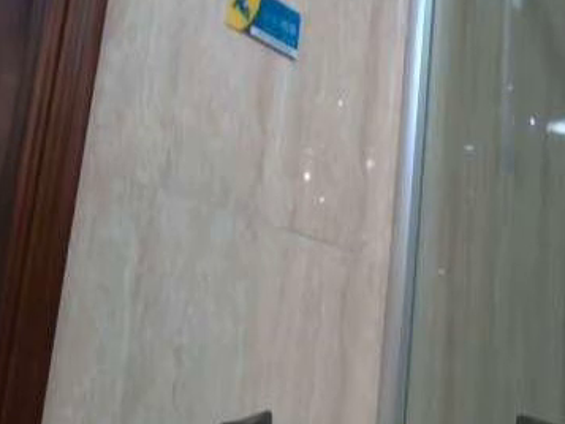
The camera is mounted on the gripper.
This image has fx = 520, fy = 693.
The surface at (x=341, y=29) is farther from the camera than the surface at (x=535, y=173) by 11.9 cm.
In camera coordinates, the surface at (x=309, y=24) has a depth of 85.6 cm.
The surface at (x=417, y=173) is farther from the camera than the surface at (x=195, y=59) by 13.4 cm.
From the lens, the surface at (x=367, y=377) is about 82.5 cm away.
